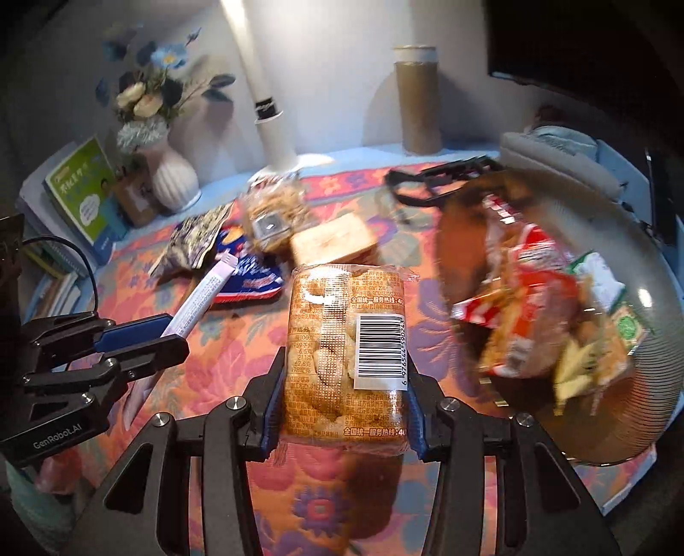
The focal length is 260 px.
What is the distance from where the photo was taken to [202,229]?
0.918ft

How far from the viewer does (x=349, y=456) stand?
0.505 ft

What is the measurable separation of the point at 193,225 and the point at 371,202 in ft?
0.738

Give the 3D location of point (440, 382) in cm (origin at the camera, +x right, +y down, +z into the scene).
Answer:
(7.4, 7.1, 17.3)

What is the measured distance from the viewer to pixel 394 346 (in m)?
0.092

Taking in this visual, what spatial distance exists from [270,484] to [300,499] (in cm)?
2.5

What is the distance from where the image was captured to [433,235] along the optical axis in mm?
264

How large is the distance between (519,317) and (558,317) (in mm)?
25

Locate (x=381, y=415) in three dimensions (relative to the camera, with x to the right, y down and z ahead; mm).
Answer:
(14, 44, 81)

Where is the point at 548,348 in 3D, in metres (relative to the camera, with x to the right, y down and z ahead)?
(0.118, 0.036, 0.110)

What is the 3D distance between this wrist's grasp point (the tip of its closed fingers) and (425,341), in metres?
0.094

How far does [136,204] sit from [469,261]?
23.94 inches

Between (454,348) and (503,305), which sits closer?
(503,305)

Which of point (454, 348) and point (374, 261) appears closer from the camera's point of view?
point (454, 348)

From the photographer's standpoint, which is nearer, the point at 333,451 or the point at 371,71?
the point at 333,451

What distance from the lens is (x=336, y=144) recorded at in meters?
0.454

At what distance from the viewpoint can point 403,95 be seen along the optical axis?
0.323 metres

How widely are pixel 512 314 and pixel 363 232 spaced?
14.9cm

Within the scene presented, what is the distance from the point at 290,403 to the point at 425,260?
0.200 m

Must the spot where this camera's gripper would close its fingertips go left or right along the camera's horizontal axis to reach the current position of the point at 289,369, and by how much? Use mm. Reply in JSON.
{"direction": "left", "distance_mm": 20}

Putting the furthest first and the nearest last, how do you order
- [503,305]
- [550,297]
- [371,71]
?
[371,71], [503,305], [550,297]

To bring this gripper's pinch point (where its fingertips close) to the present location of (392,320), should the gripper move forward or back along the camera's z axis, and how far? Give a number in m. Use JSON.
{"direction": "back", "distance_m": 0.032}

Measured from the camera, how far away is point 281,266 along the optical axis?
27.7 cm

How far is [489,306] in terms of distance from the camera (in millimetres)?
152

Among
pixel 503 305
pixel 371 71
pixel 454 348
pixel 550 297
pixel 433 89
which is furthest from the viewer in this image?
pixel 371 71

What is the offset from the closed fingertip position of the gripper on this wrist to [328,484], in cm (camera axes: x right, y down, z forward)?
(-0.9, 10.0, 1.3)

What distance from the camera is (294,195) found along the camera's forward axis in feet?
0.864
